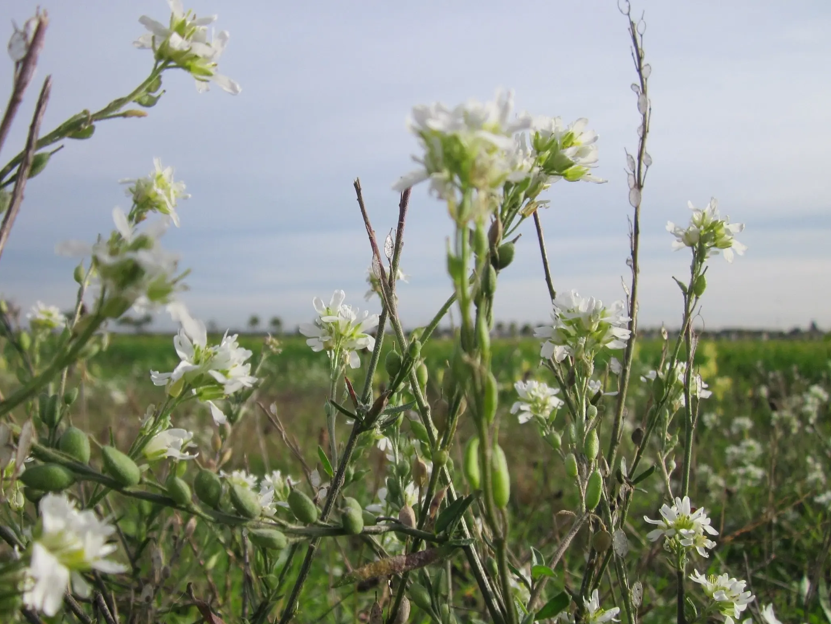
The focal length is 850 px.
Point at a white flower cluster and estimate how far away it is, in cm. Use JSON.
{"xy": [66, 553], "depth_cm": 9.1}
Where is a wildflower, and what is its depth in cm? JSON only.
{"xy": [470, 153], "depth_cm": 9.3}
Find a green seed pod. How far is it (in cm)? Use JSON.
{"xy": [499, 478], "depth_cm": 10.2}
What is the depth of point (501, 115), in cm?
9.4
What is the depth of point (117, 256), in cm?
9.2
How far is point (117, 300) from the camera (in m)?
0.092
